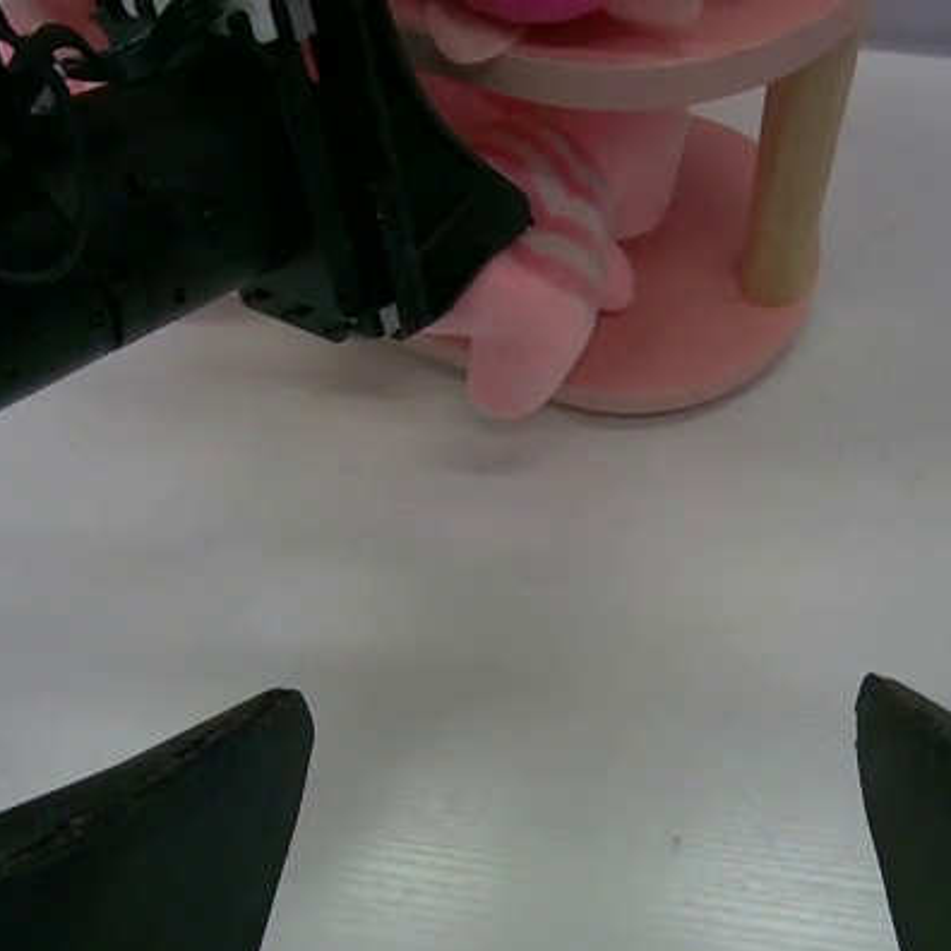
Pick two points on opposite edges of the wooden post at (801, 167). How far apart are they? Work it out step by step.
Physical span: about 2.9 cm
Edges: (758, 159), (829, 173)
Span in the image = sqrt((829 - 758)^2 + (173 - 159)^2) = 72 px
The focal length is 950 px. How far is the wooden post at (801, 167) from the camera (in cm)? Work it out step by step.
Depth = focal length * physical span / span in the image = 950 * 2.9 / 72 = 38.3 cm
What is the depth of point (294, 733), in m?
0.143
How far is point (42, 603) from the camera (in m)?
0.411
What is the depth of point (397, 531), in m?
0.424
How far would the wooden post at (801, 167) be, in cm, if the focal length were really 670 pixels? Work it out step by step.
Depth = focal length * physical span / span in the image = 670 * 2.9 / 72 = 27.0 cm
